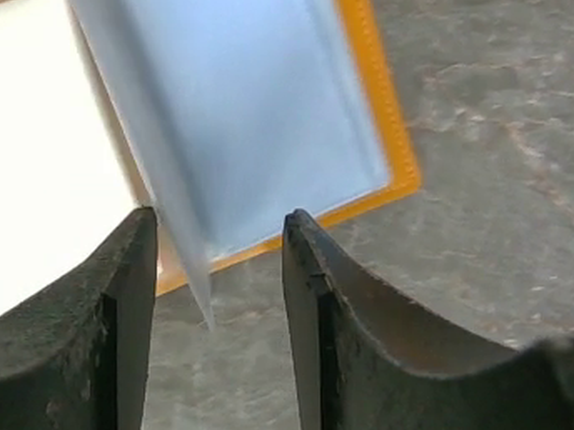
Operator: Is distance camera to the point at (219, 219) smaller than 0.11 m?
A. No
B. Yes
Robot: A. No
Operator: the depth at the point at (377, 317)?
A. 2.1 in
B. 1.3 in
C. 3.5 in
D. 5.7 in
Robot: C. 3.5 in
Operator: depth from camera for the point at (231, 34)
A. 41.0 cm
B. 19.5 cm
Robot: B. 19.5 cm
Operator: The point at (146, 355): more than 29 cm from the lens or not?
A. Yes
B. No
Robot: B. No
